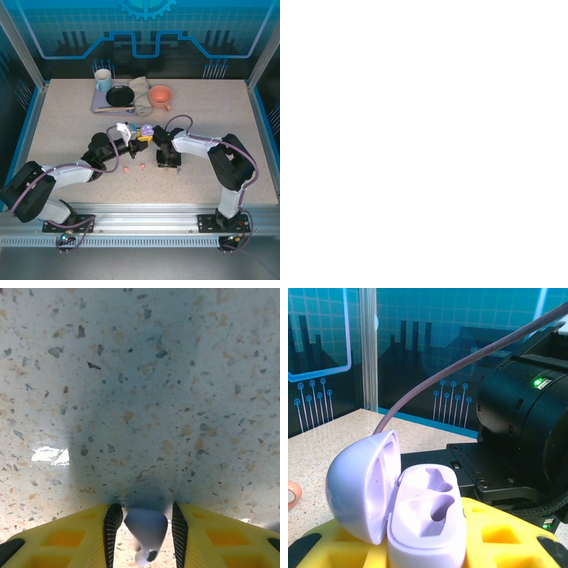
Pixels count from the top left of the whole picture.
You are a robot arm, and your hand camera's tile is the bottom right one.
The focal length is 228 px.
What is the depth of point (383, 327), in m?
0.738
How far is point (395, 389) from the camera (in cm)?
80.5
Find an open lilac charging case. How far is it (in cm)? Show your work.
Pixel: (425, 522)
Edge pixels: (341, 452), (464, 554)
Size in pixels = √((464 − 341)² + (554 − 452)²) = 160 px
Actual size ≈ 4.1 cm
Depth = focal length × actual size ÷ size in pixels = 228 × 4.1 ÷ 160 = 5.8 cm
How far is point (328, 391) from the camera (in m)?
0.686
